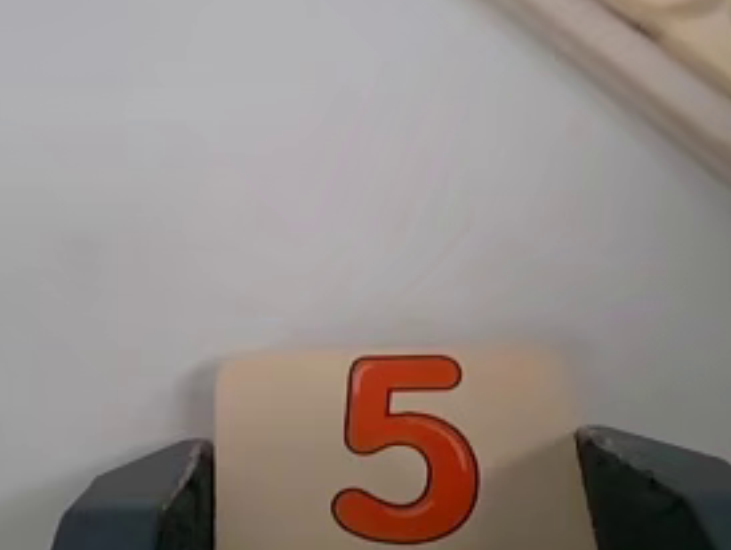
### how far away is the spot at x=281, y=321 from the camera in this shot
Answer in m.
0.12

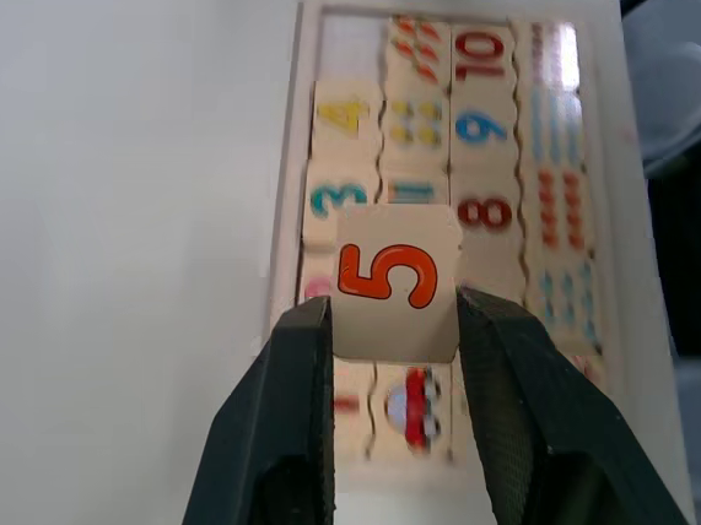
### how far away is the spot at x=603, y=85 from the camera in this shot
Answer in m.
0.21

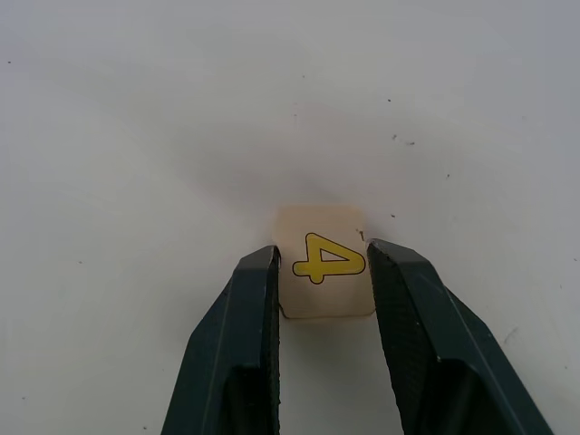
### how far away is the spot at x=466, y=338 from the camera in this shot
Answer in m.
0.06

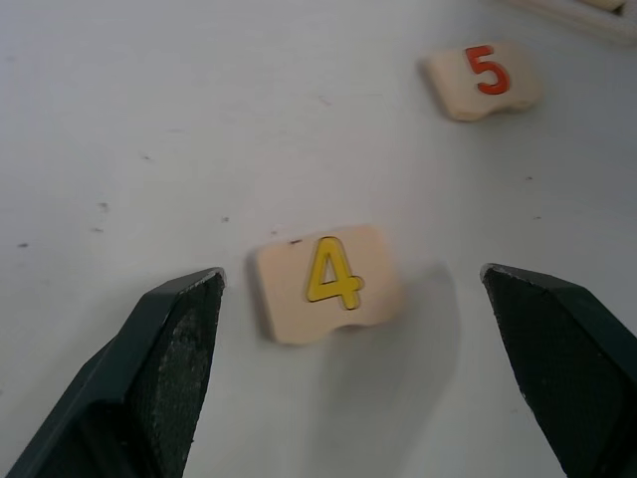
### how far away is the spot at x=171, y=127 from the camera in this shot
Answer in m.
0.12

